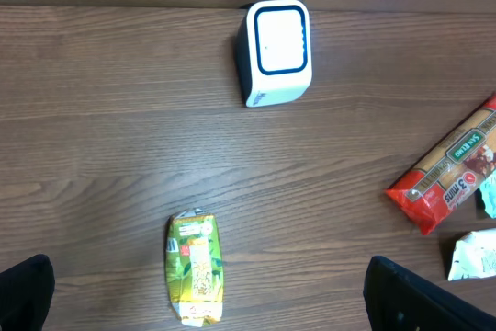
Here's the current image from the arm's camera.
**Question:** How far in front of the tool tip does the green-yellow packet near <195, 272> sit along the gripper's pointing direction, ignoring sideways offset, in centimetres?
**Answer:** Around 20.4 centimetres.

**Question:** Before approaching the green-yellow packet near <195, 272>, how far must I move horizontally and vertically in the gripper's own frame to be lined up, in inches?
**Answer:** Left 0.5 inches / down 8.2 inches.

